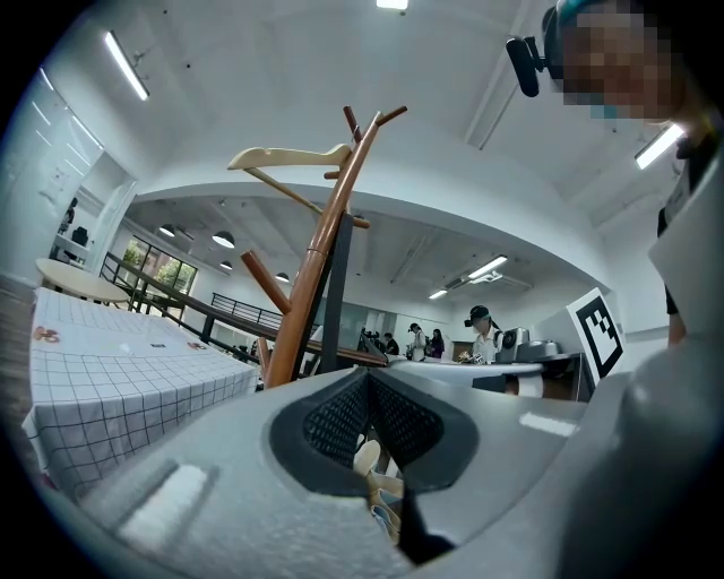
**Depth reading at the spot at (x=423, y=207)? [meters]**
1.24

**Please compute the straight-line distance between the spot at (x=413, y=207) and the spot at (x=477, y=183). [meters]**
0.81

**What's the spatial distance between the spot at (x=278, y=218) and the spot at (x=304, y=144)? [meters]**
3.03

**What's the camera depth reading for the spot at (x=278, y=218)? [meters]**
4.01

